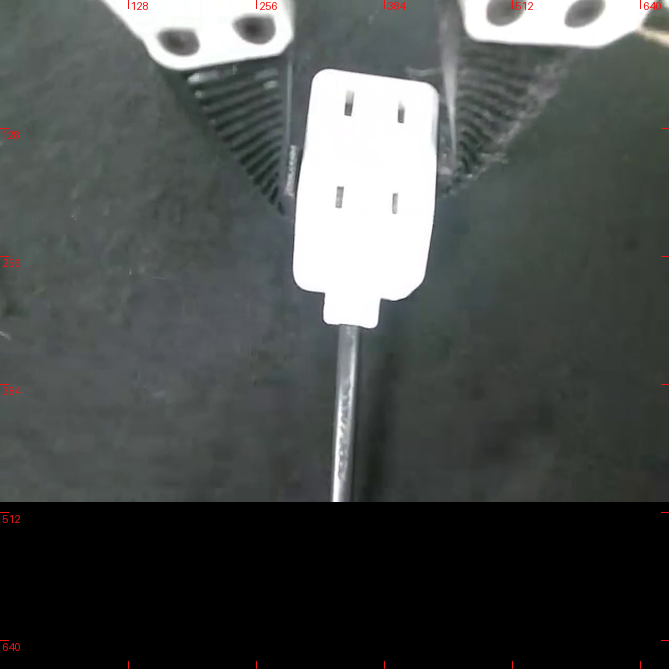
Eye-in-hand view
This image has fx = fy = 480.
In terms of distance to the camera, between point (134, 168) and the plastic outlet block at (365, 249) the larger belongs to point (134, 168).
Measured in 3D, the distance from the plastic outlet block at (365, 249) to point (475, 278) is 0.038 m.
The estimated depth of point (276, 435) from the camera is 0.123 m.
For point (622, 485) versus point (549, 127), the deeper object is point (549, 127).
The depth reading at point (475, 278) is 0.127 m.
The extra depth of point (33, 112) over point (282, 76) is 0.084 m.
